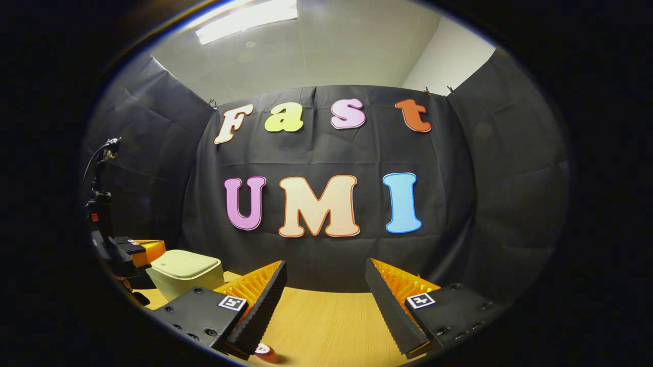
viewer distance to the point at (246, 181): 29.5 in.
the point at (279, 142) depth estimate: 31.3 in.
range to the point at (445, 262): 21.2 in.
